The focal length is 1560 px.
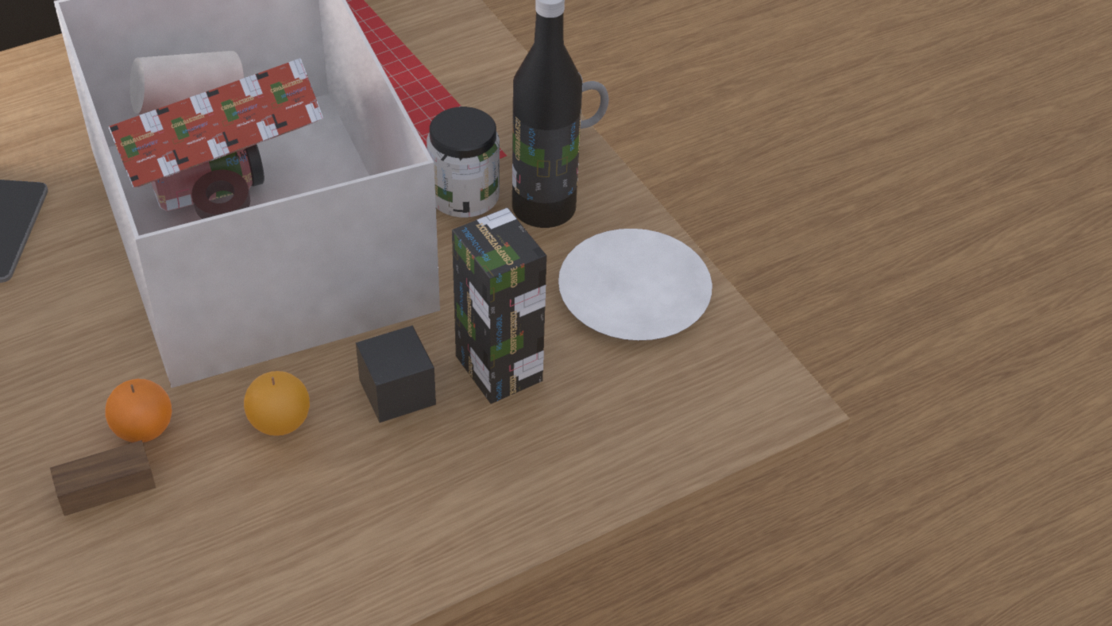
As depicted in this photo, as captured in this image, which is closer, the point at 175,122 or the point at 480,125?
the point at 175,122

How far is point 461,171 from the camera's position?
1761 mm

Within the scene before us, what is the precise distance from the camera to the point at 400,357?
1592mm

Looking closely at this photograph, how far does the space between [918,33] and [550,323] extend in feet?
5.693

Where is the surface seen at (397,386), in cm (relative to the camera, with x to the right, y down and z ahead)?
(-16.1, 7.5, 158.3)

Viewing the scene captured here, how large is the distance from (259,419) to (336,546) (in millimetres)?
156

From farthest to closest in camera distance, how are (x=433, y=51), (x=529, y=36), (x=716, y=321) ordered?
(x=529, y=36)
(x=433, y=51)
(x=716, y=321)

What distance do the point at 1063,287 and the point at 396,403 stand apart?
152.0 centimetres

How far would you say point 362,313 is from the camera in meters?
1.675

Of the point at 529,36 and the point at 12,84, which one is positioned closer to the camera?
the point at 12,84

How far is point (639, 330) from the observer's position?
1695mm

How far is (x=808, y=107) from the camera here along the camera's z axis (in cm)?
300.4

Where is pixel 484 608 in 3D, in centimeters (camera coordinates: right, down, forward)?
(-10.2, 42.3, 223.5)

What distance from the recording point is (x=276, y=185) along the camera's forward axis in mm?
1846

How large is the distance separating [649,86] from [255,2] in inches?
52.26

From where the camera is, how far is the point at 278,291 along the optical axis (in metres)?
1.600

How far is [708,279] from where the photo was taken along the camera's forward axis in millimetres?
1746

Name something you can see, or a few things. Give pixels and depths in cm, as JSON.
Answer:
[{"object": "bottle", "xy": [546, 125], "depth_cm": 169.8}, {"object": "box", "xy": [216, 123], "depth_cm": 157.4}]
